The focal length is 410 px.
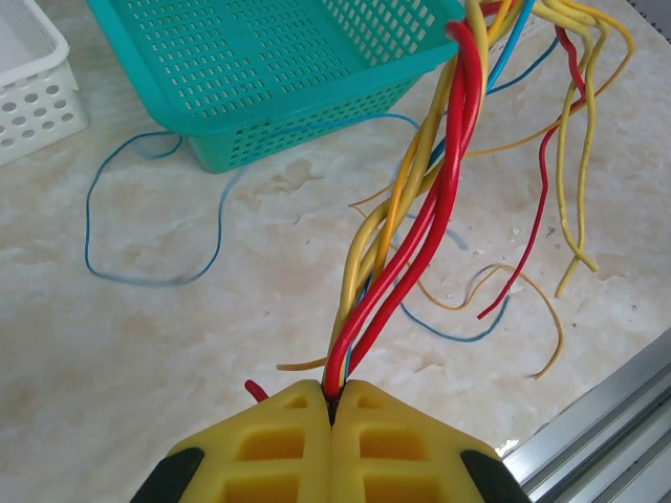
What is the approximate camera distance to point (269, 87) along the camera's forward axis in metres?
0.39

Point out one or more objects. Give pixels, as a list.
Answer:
- cables (446, 191)

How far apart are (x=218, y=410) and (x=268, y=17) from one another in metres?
0.39

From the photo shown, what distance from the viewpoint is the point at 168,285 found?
0.30m

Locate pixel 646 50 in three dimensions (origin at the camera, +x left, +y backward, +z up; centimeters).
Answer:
(-42.6, -54.8, 27.4)

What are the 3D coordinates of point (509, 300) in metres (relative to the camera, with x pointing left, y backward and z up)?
(-0.156, -0.354, -0.039)

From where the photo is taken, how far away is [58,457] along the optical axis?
250 millimetres

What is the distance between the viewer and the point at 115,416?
0.867 ft

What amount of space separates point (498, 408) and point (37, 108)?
406mm

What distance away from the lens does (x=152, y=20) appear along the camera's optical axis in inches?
15.67

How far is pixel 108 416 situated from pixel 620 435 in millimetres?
382

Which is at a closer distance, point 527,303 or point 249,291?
point 249,291

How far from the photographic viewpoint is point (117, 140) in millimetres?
344

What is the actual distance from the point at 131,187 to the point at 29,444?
0.624 ft

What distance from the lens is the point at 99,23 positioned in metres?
0.26

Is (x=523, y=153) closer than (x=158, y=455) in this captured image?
No

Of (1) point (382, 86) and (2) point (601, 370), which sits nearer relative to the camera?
(1) point (382, 86)

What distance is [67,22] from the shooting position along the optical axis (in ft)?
1.25
